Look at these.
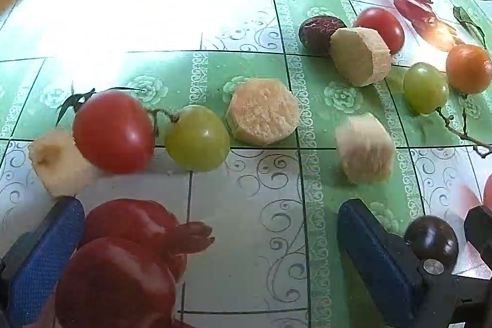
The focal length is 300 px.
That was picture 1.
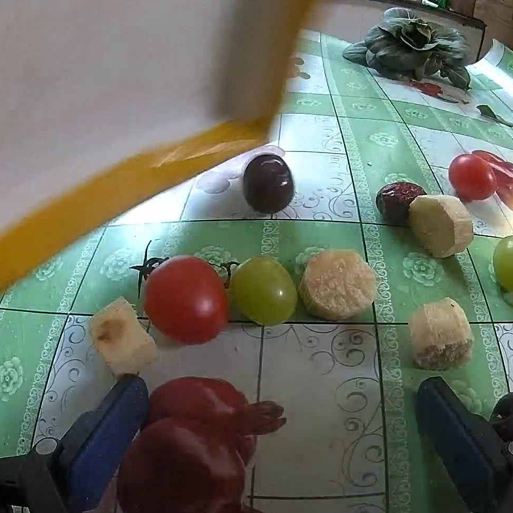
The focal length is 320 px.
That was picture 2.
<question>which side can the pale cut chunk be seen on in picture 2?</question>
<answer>right</answer>
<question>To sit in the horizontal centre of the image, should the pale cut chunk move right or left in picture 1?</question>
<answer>right</answer>
